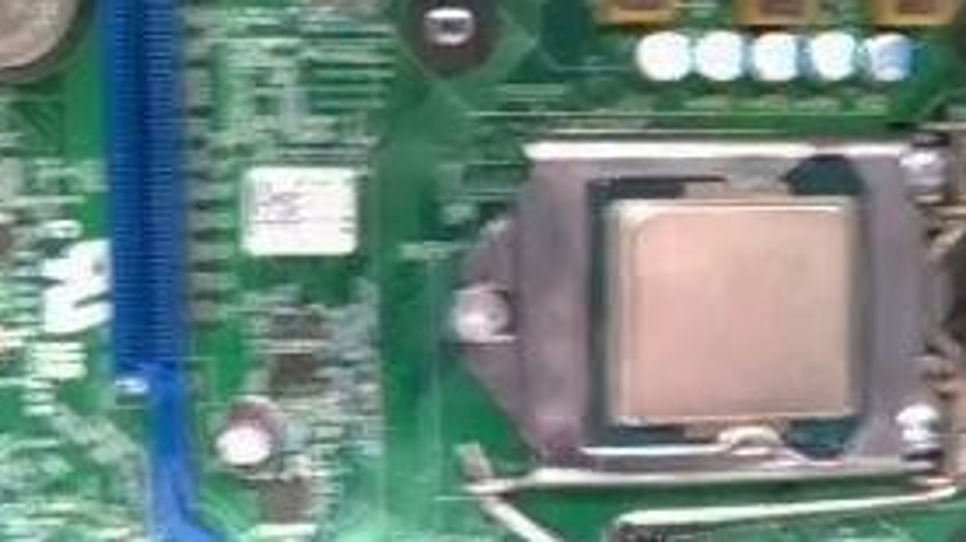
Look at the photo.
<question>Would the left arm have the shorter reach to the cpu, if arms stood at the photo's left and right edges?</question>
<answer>no</answer>
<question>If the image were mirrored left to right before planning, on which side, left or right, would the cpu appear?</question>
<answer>left</answer>
